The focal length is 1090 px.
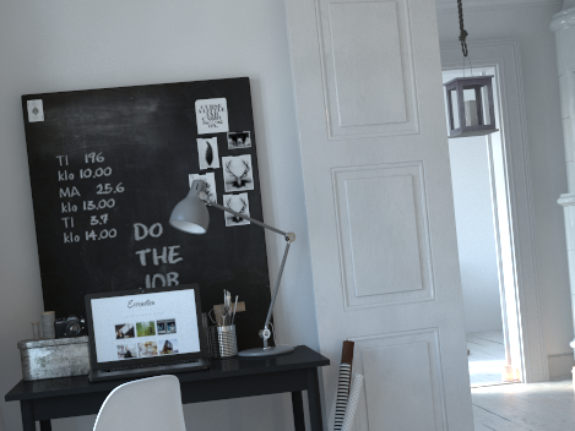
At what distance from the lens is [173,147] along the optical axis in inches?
181

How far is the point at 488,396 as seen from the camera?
746 cm

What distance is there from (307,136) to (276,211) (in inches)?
14.4

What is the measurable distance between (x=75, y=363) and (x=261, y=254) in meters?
0.93

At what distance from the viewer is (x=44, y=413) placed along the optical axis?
12.6 feet

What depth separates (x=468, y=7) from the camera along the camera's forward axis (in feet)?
26.0

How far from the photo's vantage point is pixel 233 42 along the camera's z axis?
4.70 metres

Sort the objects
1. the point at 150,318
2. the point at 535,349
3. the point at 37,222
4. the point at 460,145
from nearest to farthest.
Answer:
the point at 150,318 → the point at 37,222 → the point at 535,349 → the point at 460,145

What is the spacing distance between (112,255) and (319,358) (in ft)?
3.53

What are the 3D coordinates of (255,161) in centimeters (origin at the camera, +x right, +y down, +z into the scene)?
(-14, -23, 463)

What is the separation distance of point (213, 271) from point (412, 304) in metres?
0.86

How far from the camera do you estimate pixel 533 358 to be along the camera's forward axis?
25.9 ft

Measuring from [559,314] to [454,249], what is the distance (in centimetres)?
357

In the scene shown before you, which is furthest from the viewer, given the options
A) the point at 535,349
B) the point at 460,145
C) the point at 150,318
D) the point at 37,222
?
the point at 460,145

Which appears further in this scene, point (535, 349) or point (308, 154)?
point (535, 349)

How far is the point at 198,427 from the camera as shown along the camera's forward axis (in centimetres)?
462

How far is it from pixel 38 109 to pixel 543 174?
453 cm

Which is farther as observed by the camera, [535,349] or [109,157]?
[535,349]

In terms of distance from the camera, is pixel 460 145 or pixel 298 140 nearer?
pixel 298 140

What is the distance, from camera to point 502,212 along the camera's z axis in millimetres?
8065

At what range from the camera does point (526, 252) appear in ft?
25.9

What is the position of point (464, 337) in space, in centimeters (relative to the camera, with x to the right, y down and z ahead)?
(77, 53, 470)

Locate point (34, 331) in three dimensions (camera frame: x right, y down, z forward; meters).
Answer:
(-1.01, 0.46, 4.30)
